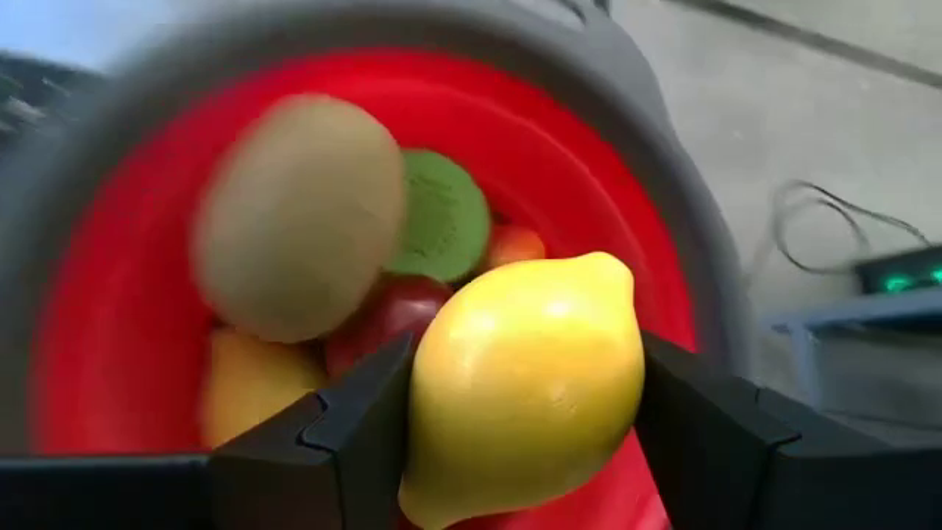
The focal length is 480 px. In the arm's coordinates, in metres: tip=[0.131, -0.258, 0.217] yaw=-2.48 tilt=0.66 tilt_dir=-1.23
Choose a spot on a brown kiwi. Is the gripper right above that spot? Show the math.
Brown kiwi: pixel (302, 214)
Spot straight below the gripper: (526, 344)
Gap right in the image ≈ -0.053 m
Gap up in the image ≈ 0.033 m
Image right, in the arm's axes = (cos(yaw), sin(yaw)) = (cos(-2.48), sin(-2.48)) = (-0.789, -0.614)
Image up, in the arm's axes = (-sin(yaw), cos(yaw)) = (0.614, -0.789)
Move = gap right · image right + gap up · image up = -0.053 · (-0.789, -0.614) + 0.033 · (0.614, -0.789) = (0.062, 0.007) m
New position = tip + move = (0.131, -0.258) + (0.062, 0.007) = (0.193, -0.251) m
Length of the move = √(0.062² + 0.007²) = 0.062 m
Lined up (within 0.02 m)? 0.062 ≥ 0.02, so no
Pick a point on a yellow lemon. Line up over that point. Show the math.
Yellow lemon: pixel (523, 384)
Spot straight below the gripper: (526, 344)
Gap right in the image ≈ -0.010 m
Gap up in the image ≈ -0.010 m
Image right, in the arm's axes = (cos(yaw), sin(yaw)) = (cos(-2.48), sin(-2.48)) = (-0.789, -0.614)
Image up, in the arm's axes = (-sin(yaw), cos(yaw)) = (0.614, -0.789)
Move = gap right · image right + gap up · image up = -0.010 · (-0.789, -0.614) + (-0.010) · (0.614, -0.789) = (0.002, 0.014) m
New position = tip + move = (0.131, -0.258) + (0.002, 0.014) = (0.133, -0.244) m
Length of the move = √(0.002² + 0.014²) = 0.014 m
Already lined up (within 0.02 m)? 0.014 < 0.02, so yes
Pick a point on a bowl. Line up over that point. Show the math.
Bowl: pixel (103, 339)
Spot straight below the gripper: (526, 344)
Gap right in the image ≈ -0.101 m
Gap up in the image ≈ 0.001 m
Image right, in the arm's axes = (cos(yaw), sin(yaw)) = (cos(-2.48), sin(-2.48)) = (-0.789, -0.614)
Image up, in the arm's axes = (-sin(yaw), cos(yaw)) = (0.614, -0.789)
Move = gap right · image right + gap up · image up = -0.101 · (-0.789, -0.614) + 0.001 · (0.614, -0.789) = (0.080, 0.061) m
New position = tip + move = (0.131, -0.258) + (0.080, 0.061) = (0.211, -0.197) m
Length of the move = √(0.080² + 0.061²) = 0.101 m
Already lined up (within 0.02 m)? 0.101 ≥ 0.02, so no
